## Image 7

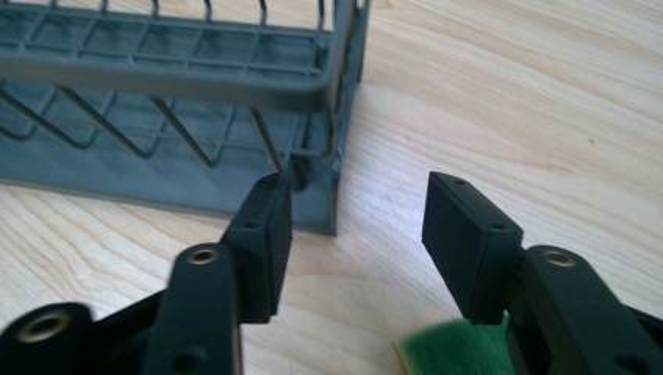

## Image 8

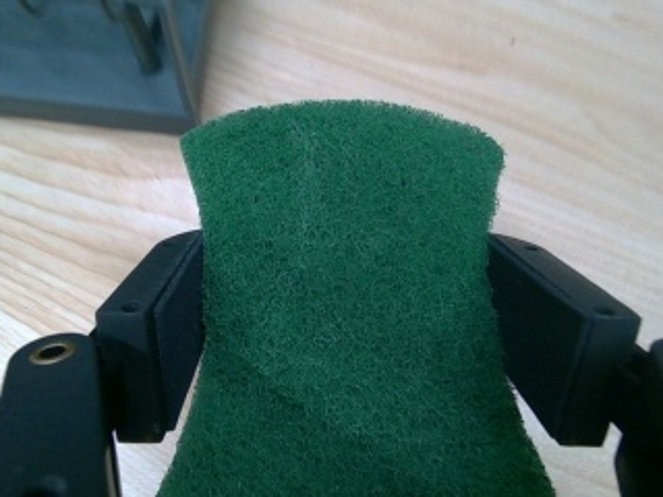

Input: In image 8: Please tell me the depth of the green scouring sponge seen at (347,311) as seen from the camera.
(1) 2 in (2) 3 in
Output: 2
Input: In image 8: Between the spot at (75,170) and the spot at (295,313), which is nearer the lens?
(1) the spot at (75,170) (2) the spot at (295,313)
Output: 2
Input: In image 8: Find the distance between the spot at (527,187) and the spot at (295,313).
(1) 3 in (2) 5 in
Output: 2
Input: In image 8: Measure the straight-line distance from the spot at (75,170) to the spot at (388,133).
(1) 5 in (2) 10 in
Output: 1
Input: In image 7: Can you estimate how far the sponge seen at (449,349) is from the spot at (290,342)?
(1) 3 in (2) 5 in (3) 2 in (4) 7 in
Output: 1
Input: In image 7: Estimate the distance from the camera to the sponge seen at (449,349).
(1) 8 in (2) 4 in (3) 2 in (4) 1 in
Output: 2
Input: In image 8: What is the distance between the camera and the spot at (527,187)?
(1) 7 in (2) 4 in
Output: 1
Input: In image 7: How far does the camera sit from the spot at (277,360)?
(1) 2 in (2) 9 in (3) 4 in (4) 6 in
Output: 4
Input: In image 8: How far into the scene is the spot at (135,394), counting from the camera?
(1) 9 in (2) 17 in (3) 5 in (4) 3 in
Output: 4
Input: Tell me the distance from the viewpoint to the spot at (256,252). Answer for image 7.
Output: 3 in
